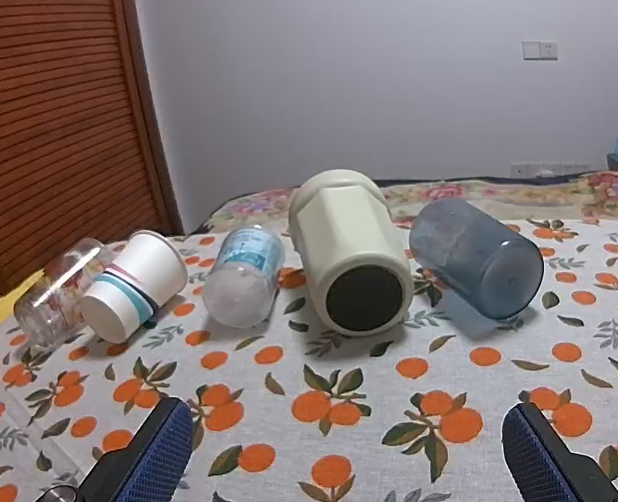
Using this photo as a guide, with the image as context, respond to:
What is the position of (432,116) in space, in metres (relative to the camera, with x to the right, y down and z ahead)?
(0.580, -0.650, 2.107)

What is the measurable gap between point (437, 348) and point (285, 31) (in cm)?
211.6

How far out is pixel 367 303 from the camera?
0.310 m

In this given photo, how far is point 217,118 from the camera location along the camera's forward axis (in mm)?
2341

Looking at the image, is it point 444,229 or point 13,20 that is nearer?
point 444,229

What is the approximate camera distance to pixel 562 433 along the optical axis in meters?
0.207

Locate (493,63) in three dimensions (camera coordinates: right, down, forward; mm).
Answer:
(843, -892, 1929)

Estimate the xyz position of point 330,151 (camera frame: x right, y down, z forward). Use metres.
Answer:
(0.103, -0.501, 2.296)

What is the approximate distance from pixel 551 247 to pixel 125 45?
131.4 cm

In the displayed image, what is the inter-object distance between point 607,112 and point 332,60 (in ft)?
4.521

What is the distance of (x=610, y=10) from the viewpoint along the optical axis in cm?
164.9

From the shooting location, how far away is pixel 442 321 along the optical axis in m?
0.325

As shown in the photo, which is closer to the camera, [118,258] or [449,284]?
[449,284]

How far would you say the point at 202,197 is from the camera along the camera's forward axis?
256.2 centimetres

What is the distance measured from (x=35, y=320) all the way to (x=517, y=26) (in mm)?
2189

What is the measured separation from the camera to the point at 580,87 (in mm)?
1860

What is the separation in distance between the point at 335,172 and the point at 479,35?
6.271ft

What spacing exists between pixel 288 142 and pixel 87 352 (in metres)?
2.060

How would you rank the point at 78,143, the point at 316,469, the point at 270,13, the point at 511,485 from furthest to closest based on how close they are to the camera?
1. the point at 270,13
2. the point at 78,143
3. the point at 316,469
4. the point at 511,485

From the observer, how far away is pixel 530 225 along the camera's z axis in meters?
0.456

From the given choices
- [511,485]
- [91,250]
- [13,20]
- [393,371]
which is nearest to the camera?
[511,485]

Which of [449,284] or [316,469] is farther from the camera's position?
[449,284]

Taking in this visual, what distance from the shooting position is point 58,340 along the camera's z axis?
1.215 feet
